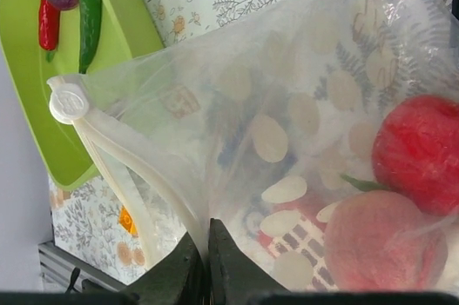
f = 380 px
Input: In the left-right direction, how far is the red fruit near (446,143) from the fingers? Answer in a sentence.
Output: Lining my fingers up with the red fruit near (446,143) takes a sideways move of 14.9 cm right.
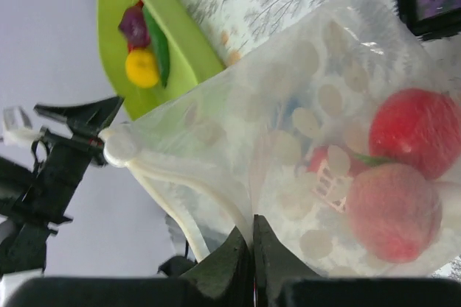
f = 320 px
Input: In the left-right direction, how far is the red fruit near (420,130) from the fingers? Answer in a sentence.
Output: Lining my fingers up with the red fruit near (420,130) takes a sideways move of 13.1 cm right.
